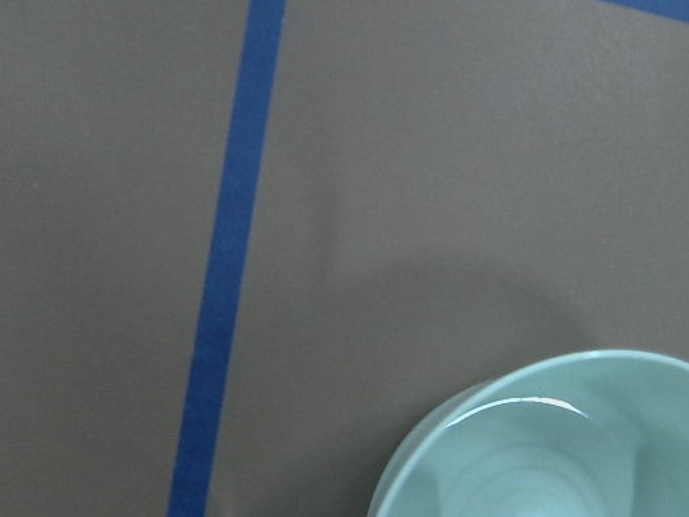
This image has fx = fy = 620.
The point at (54, 155) to the point at (488, 16), how far? Measure in mm.
=> 132 millimeters
The point at (646, 335) is how far from the camera? Measure in mm.
=> 189 millimeters
How far does the point at (54, 155) lie from the point of view of this shot? Measure in mm.
=> 169 millimeters
how far away is the point at (489, 41) from the camera in this shot
Measure in mm.
=> 189 millimeters
What's the camera depth reading for the point at (91, 173)? Measure in mm.
=> 170 millimeters
Along the viewing direction, how far away is the point at (94, 505)? Measure in mm.
=> 161 millimeters
